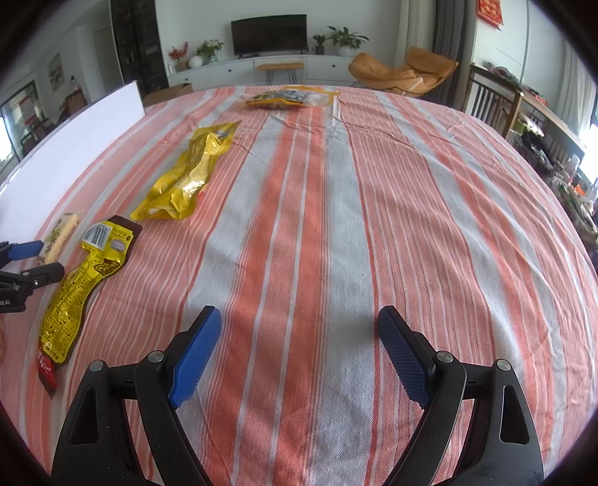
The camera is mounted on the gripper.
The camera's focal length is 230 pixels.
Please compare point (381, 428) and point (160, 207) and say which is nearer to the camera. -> Point (381, 428).
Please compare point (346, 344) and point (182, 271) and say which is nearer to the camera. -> Point (346, 344).
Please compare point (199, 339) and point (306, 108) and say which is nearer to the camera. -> Point (199, 339).
